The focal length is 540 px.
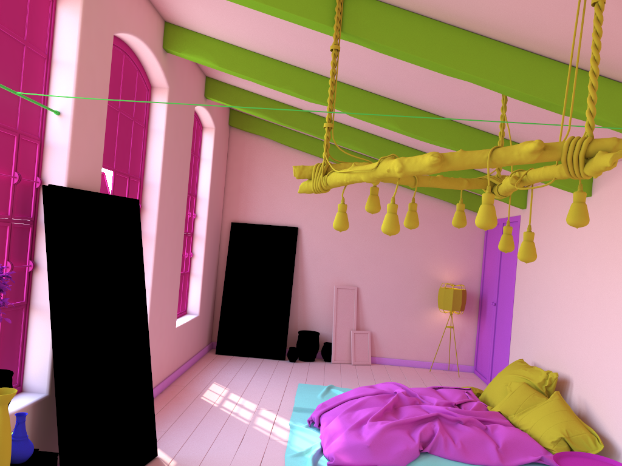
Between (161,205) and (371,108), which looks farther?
(161,205)

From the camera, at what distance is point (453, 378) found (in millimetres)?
8551

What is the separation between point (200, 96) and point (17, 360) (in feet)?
14.6

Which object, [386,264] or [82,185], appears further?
[386,264]

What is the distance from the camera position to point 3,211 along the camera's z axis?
3.51 metres

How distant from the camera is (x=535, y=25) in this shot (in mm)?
3153

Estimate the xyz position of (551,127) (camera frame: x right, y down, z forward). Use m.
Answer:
(2.09, -0.98, 4.68)

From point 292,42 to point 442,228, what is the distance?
203 inches

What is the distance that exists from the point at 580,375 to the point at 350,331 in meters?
4.22

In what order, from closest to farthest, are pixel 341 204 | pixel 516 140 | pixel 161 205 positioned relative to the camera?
pixel 341 204 < pixel 516 140 < pixel 161 205

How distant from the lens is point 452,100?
16.1ft

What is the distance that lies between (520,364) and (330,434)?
2510mm

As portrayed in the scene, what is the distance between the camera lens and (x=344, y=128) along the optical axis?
735cm

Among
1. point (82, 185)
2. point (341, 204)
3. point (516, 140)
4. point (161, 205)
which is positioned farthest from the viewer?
point (161, 205)

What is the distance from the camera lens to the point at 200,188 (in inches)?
325

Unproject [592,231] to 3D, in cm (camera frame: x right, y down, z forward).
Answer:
(279, -8, 533)

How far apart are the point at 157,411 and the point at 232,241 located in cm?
384

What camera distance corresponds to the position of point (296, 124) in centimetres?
738

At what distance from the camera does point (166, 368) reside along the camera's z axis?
6706 millimetres

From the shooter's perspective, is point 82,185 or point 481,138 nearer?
point 82,185

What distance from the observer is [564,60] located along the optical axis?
11.3 feet

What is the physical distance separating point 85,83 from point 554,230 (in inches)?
202

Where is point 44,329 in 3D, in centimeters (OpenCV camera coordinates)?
(-191, 65, 387)
